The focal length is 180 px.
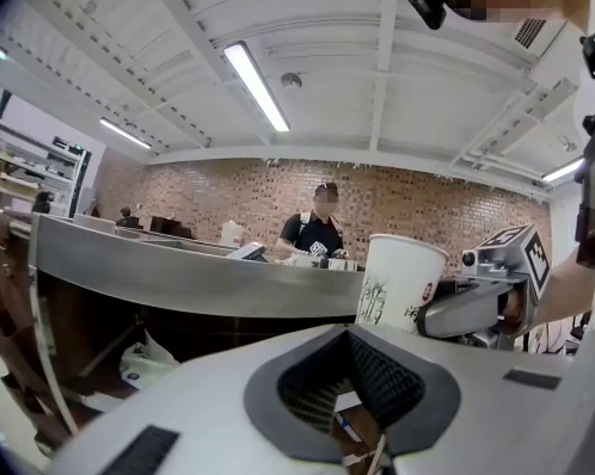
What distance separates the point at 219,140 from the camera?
120.67 inches

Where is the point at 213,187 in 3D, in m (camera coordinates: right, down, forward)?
(-1.404, -0.805, 2.886)

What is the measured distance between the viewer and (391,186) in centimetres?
217.9

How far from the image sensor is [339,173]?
94.35 inches

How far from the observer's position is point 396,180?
2.169 m

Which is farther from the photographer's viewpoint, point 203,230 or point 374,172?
point 203,230

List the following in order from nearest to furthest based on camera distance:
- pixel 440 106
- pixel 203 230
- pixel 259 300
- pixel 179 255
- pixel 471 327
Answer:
pixel 471 327 < pixel 179 255 < pixel 259 300 < pixel 440 106 < pixel 203 230

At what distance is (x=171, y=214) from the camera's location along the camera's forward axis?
3.075 meters

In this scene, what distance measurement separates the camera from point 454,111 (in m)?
1.241

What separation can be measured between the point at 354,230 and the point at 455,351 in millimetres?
2298

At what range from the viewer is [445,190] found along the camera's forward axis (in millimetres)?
1948

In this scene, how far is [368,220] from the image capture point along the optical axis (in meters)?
2.213

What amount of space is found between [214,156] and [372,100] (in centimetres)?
263.5

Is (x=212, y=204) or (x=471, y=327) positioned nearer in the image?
(x=471, y=327)

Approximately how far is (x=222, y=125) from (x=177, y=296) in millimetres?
3275

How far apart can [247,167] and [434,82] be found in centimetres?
265.9

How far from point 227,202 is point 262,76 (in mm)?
1865

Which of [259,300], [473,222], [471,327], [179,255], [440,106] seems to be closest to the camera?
[471,327]

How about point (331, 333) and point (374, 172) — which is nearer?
point (331, 333)

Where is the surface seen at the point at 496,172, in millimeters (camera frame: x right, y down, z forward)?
(2933, -1025, 1619)

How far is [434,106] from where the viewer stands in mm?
1317

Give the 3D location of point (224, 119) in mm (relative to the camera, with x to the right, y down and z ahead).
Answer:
(-1193, -1791, 2487)

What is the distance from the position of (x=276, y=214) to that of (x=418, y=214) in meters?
1.947
